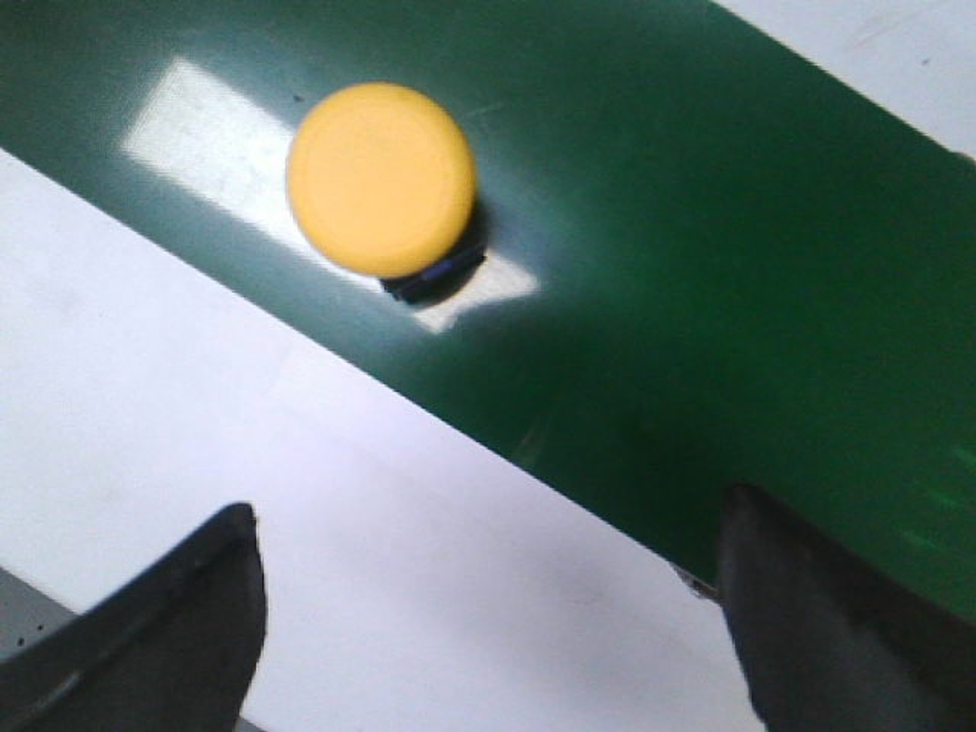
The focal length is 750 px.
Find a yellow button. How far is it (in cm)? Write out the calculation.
Pixel: (382, 163)
Endpoints: (358, 270), (404, 87)
Size in pixels = √((404 - 358)² + (270 - 87)²) = 189 px
Actual size ≈ 3.8 cm
Depth = focal length × actual size / size in pixels = 750 × 3.8 / 189 = 15.1 cm
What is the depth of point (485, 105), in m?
0.223
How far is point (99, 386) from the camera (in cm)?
29.7
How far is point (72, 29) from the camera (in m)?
0.224
